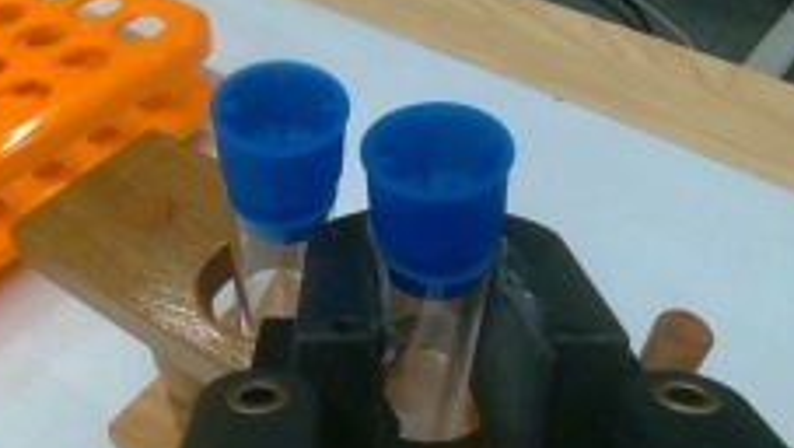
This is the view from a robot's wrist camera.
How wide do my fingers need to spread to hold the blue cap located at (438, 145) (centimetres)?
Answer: 1.2 centimetres
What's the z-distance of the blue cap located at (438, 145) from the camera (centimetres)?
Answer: 7.0 centimetres
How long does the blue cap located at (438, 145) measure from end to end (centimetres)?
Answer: 1.8 centimetres
